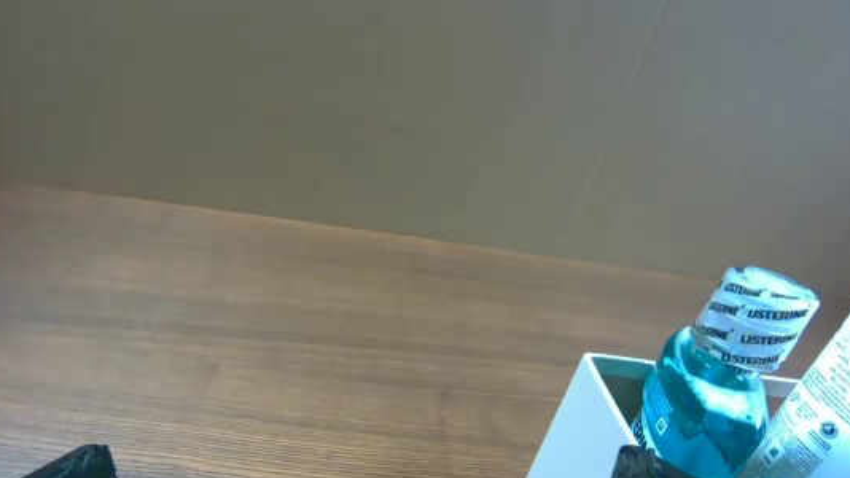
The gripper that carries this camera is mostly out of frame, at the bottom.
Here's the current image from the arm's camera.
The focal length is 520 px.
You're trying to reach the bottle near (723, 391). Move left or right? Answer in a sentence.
Relative to the gripper, the bottle near (723, 391) is on the right.
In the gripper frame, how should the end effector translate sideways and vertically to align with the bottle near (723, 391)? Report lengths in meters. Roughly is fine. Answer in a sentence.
In the end effector's frame, pointing the fingers straight at the bottle near (723, 391) calls for a shift of 0.14 meters right and 0.05 meters down.
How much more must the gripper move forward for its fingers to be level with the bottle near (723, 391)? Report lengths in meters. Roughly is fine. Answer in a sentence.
Projected onto the approach axis, the distance from the fingertips to the bottle near (723, 391) comes to 0.09 meters.
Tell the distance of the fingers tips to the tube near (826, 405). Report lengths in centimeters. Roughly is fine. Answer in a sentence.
The gap between the jaw tips and the tube near (826, 405) is about 25 centimeters.
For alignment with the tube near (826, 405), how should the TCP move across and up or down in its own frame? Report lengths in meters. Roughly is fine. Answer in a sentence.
The sideways and vertical offset from the gripper's axis to the tube near (826, 405) is 0.21 meters right and 0.08 meters down.
